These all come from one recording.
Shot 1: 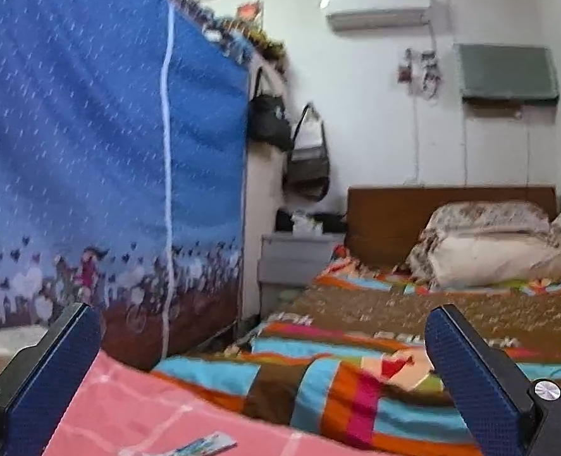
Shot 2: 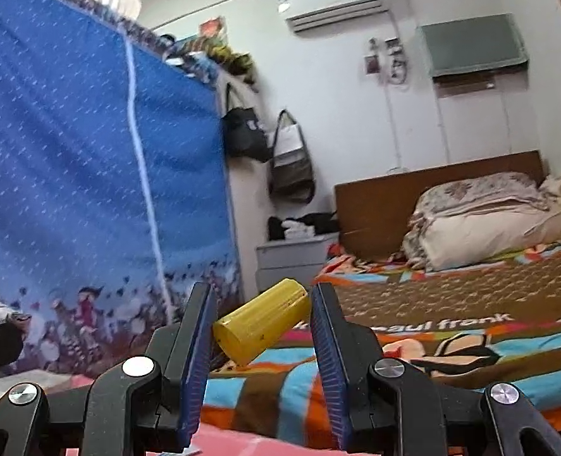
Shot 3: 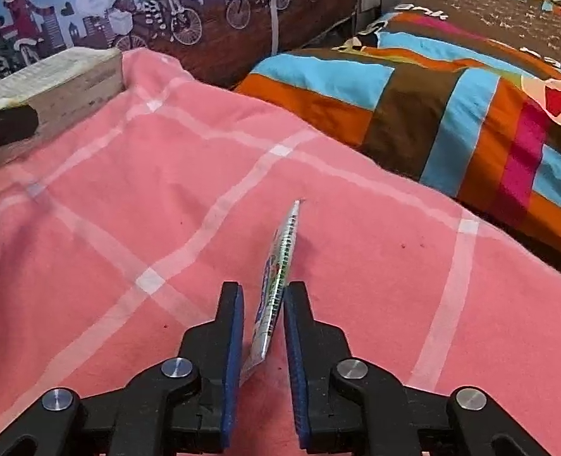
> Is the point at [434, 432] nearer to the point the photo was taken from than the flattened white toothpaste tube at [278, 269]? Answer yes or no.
Yes
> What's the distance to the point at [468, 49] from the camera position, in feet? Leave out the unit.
1.8
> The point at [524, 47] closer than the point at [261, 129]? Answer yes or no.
No
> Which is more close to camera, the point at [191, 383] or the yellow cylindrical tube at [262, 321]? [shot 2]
point at [191, 383]
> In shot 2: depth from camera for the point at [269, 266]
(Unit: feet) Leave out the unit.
7.4
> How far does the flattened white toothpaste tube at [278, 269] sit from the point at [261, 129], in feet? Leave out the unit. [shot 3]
0.4
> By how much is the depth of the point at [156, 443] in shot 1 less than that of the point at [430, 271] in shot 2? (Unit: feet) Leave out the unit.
4.9
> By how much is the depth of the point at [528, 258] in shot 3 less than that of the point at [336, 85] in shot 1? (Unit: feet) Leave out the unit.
8.0
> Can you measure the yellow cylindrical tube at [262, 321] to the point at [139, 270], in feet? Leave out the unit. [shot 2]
3.9
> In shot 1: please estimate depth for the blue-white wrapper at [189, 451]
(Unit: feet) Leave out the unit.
0.8
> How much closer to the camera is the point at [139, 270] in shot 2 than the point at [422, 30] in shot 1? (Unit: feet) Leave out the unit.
3.9
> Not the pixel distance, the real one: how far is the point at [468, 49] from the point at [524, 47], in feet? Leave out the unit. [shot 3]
0.8
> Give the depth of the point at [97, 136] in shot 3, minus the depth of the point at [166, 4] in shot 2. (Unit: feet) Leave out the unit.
-9.3
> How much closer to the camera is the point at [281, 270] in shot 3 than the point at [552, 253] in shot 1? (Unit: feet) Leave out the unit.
4.8
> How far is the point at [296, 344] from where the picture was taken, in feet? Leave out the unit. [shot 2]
3.0
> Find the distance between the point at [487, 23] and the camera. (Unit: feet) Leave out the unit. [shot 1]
7.3
